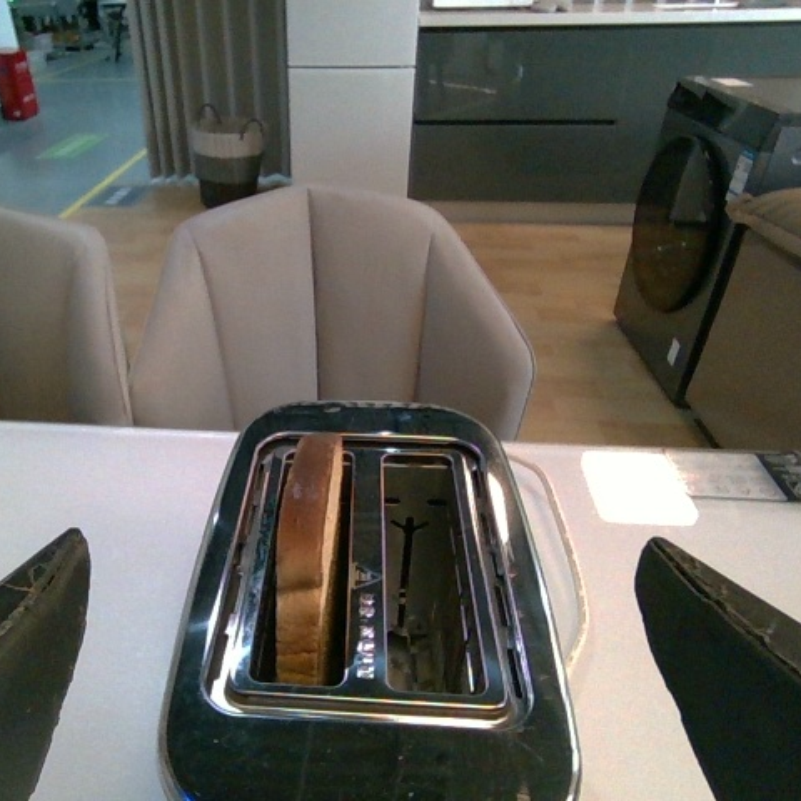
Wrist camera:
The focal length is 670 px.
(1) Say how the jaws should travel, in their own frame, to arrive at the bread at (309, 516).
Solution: left: 0.007 m, down: 0.107 m, forward: 0.140 m
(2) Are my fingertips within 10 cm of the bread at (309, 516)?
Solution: no
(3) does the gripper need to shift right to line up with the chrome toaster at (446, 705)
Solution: yes
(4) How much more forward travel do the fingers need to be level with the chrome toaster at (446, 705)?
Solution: 0.076 m
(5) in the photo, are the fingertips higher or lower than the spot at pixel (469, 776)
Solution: higher
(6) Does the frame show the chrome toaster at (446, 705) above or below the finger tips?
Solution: below
